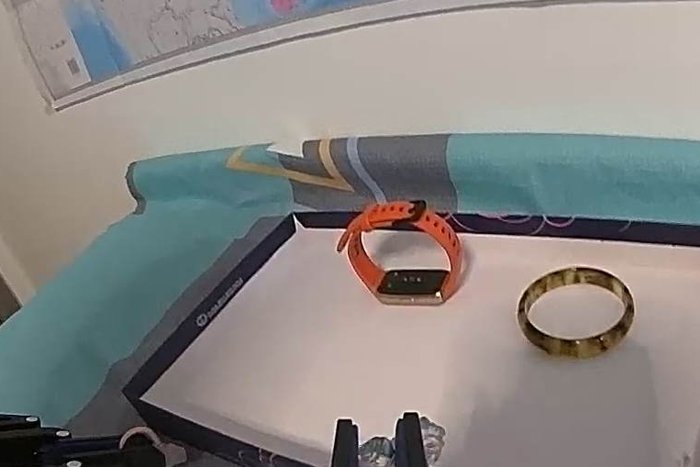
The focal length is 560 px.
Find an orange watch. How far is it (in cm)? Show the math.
Location: (412, 285)
Edges: (363, 210), (450, 296)
Size in pixels = sqrt((450 - 363)^2 + (296 - 210)^2) = 122 px
True size ≈ 6.9 cm
Depth = focal length * true size / size in pixels = 560 * 6.9 / 122 = 31.7 cm
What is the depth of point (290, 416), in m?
0.290
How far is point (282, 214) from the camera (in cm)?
48.7
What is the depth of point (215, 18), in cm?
45.5
